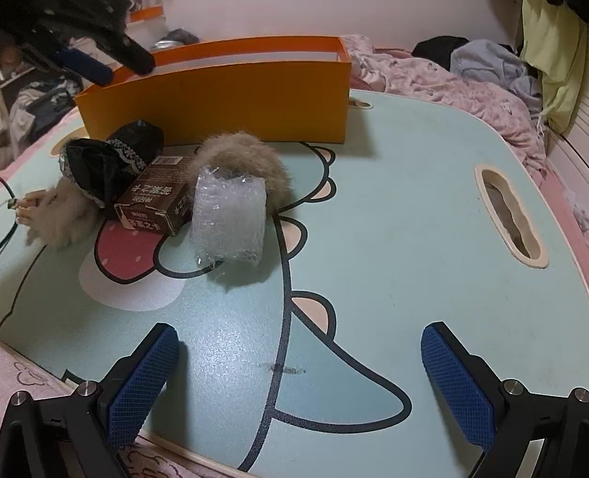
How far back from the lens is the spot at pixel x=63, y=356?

Close to 4.0 inches.

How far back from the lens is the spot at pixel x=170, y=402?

Close to 3.8 inches.

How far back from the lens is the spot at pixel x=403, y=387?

Close to 3.9 inches.

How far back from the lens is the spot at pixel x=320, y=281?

Close to 5.3 inches.

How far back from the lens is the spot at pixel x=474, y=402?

Close to 2.4 inches.

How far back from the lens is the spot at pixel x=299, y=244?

Close to 6.0 inches.

